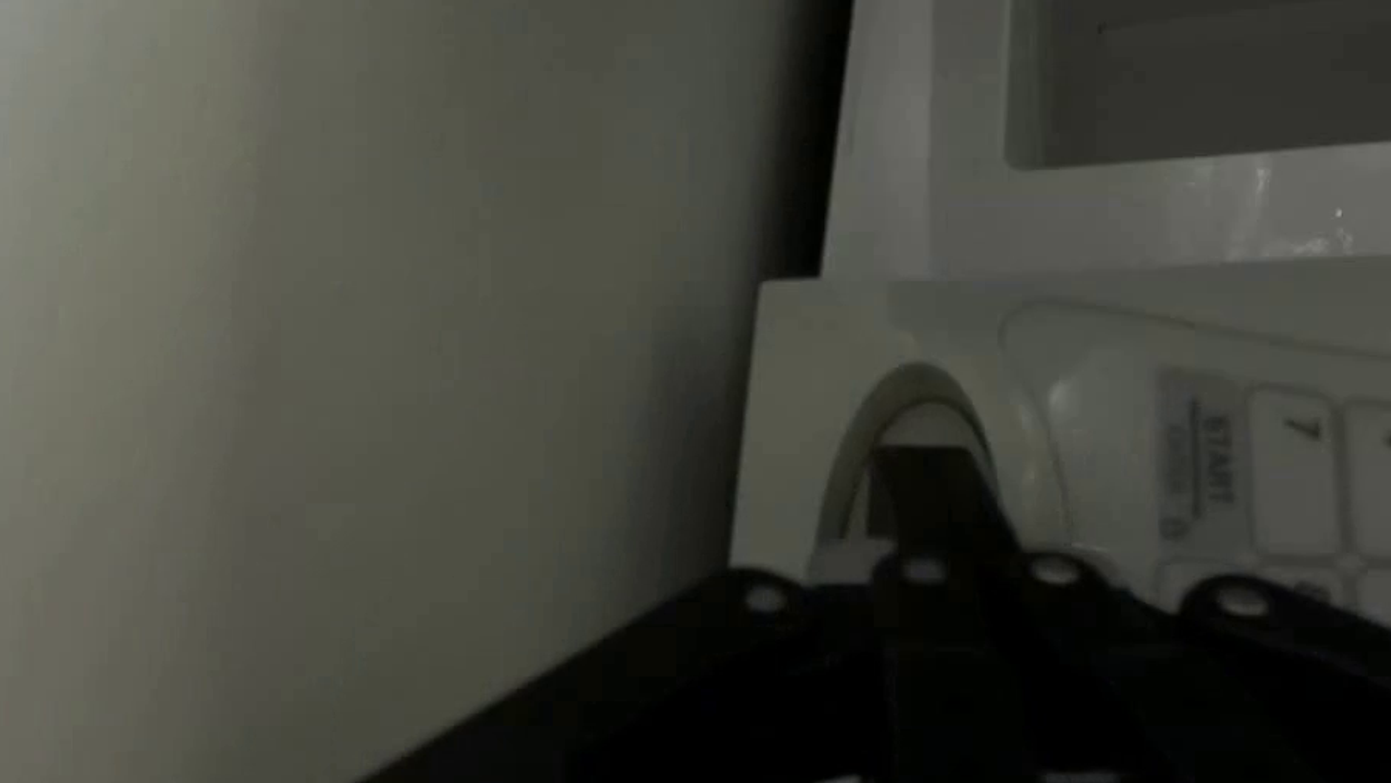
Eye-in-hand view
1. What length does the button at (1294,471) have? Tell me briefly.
2.3 cm or so.
